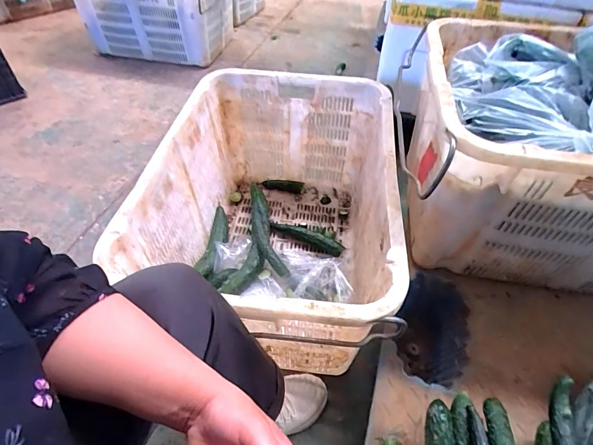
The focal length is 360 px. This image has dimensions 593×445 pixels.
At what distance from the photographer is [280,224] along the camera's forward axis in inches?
40.44

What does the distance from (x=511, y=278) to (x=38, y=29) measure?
2167 millimetres

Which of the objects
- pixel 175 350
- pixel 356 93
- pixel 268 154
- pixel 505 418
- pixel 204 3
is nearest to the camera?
pixel 175 350

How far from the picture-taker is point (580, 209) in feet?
1.85

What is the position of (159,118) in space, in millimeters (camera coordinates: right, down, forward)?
(-512, -387, 1332)

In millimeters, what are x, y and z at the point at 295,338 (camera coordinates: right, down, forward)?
(-2, 181, 560)

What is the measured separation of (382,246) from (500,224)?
208 millimetres

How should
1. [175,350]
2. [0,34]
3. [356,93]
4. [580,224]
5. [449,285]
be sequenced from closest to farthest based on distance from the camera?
[175,350] → [580,224] → [449,285] → [356,93] → [0,34]

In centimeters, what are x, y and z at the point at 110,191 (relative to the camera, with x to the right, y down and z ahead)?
(-57.6, -9.6, 110.2)

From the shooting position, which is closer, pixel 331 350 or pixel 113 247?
pixel 113 247

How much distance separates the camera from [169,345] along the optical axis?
1.098 feet

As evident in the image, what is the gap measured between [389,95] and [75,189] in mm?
956

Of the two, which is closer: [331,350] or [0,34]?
[331,350]

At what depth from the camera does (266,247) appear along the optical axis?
2.957 feet

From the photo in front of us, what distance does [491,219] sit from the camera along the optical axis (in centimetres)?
61.6

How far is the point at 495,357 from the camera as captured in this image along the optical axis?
648 mm

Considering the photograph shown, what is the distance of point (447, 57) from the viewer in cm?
85.3

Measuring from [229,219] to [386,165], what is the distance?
527 millimetres

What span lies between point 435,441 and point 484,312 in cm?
30.7

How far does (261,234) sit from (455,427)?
0.57 meters

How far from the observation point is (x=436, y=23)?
2.523 feet

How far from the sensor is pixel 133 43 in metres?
1.50

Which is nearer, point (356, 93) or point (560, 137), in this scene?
point (560, 137)
